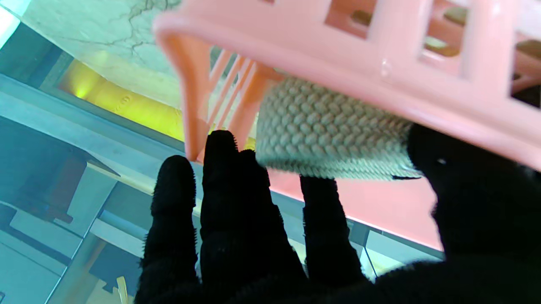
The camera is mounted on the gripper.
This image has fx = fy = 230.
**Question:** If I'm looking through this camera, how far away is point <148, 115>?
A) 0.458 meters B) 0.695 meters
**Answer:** A)

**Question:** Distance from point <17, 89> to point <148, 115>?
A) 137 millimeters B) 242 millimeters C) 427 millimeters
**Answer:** B)

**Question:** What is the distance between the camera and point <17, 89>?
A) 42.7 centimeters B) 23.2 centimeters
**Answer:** A)

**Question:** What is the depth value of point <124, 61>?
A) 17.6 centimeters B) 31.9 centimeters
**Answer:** B)

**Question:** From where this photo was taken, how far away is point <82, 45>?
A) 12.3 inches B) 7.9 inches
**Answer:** A)

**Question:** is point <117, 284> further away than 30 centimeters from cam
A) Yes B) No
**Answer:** A)

